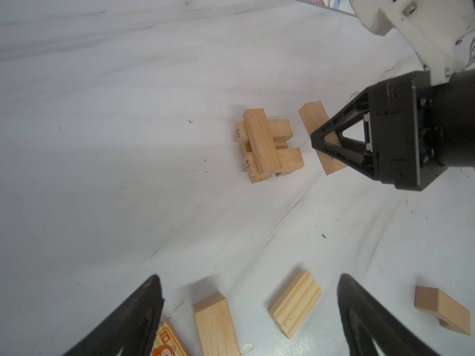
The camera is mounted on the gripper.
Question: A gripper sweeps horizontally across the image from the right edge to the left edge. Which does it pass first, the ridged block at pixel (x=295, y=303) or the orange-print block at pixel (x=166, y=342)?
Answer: The ridged block

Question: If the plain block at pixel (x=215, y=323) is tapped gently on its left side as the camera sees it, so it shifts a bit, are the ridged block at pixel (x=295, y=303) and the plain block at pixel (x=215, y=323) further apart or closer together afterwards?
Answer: Closer together

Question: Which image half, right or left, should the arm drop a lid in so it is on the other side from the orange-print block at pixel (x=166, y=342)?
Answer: Right

